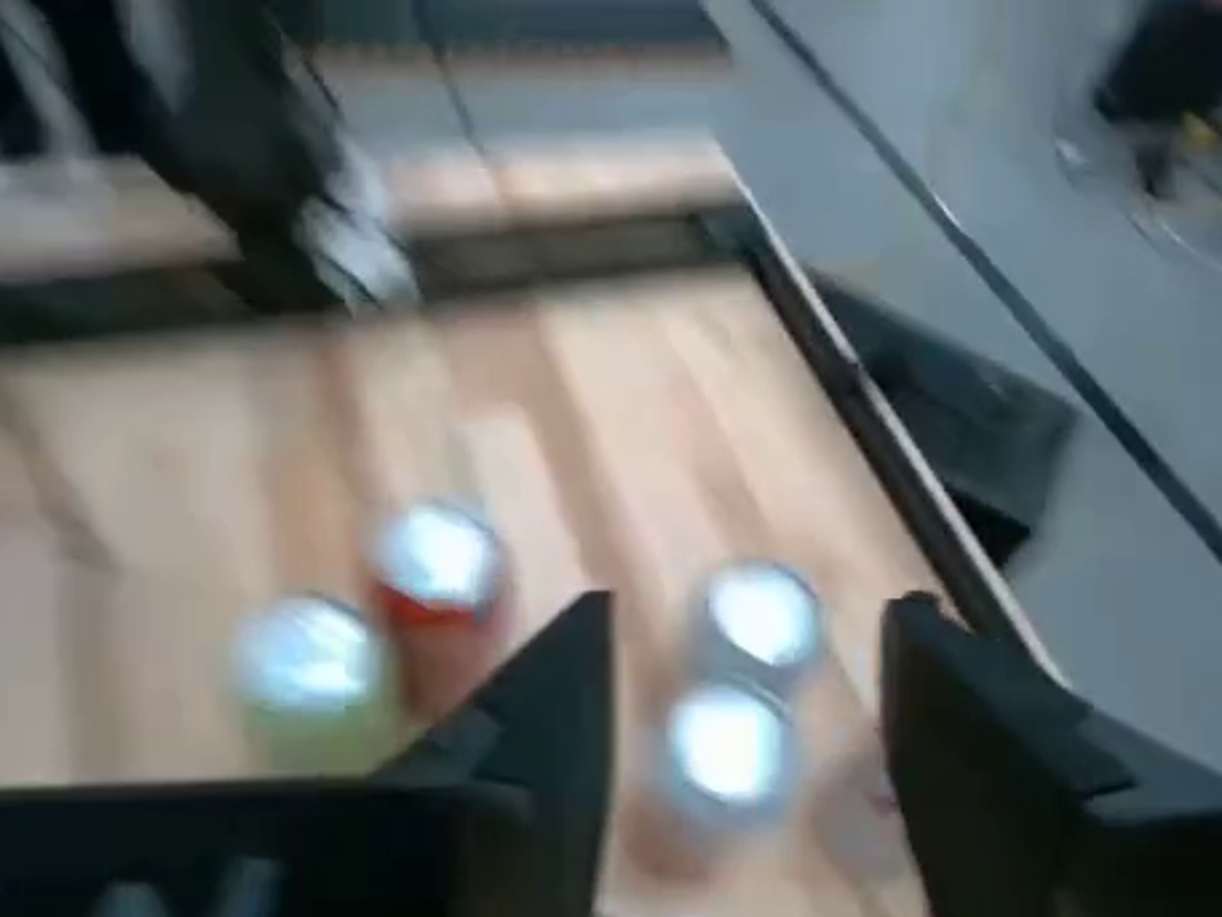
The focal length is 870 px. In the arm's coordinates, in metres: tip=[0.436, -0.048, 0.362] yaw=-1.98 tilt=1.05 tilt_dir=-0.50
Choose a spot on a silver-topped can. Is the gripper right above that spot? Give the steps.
Silver-topped can: at (725, 744)
Spot straight below the gripper: below the picture
Offset right in the picture ≈ 0.050 m
Offset up in the picture ≈ 0.086 m
Picture right, in the arm's axes = (cos(yaw), sin(yaw)) = (cos(-1.98), sin(-1.98)) = (-0.398, -0.917)
Picture up, in the arm's axes = (-sin(yaw), cos(yaw)) = (0.917, -0.398)
Move = offset right × picture right + offset up × picture up = 0.050 × (-0.398, -0.917) + 0.086 × (0.917, -0.398) = (0.059, -0.080) m
Goal = tip + move = (0.436, -0.048) + (0.059, -0.080) = (0.495, -0.128) m
Distance to move = √(0.059² + (-0.080)²) = 0.099 m
Lined up (within 0.02 m)? 0.099 ≥ 0.02, so no
